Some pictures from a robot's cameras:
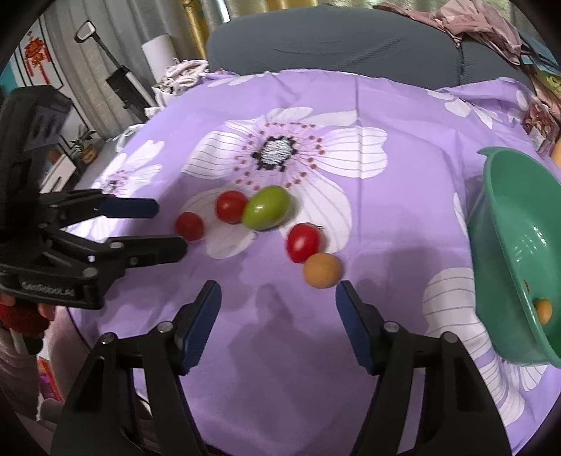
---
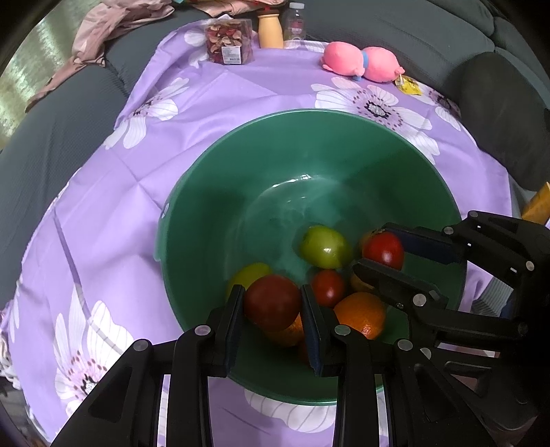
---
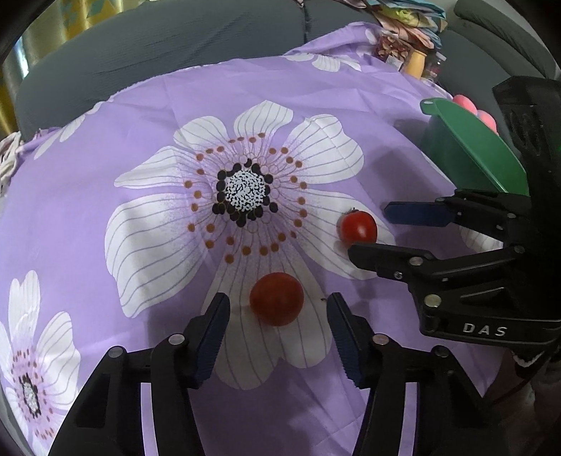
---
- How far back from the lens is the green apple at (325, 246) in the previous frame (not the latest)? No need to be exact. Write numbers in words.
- sixteen centimetres
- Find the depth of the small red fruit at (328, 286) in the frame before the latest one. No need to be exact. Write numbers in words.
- fifteen centimetres
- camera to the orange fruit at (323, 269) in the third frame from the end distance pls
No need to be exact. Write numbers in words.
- fourteen centimetres
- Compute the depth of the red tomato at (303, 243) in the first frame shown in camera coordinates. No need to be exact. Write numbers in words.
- sixteen centimetres
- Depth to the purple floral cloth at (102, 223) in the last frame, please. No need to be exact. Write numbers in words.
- thirteen centimetres
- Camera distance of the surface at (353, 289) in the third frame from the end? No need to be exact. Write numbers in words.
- ten centimetres
